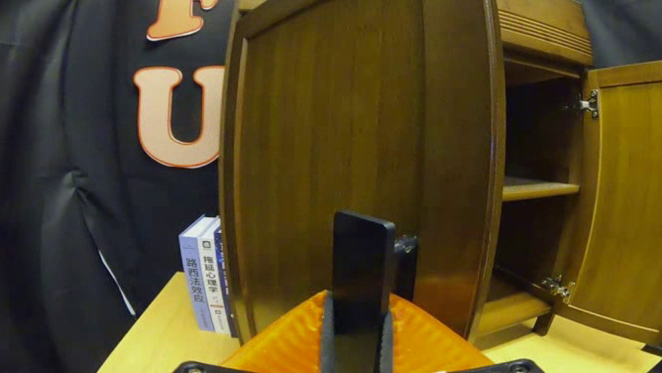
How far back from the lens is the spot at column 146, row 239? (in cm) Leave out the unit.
93.8

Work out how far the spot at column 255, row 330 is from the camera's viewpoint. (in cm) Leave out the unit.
38.0

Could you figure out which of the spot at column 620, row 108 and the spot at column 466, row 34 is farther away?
spot at column 620, row 108

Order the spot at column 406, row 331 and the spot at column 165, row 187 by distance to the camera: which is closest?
spot at column 406, row 331

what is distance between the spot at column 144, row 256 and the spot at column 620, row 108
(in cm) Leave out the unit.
133.1

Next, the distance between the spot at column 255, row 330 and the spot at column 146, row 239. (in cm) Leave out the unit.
76.3

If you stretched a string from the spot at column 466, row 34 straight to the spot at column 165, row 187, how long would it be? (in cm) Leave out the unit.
97.9

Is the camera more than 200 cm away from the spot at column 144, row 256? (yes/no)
No.

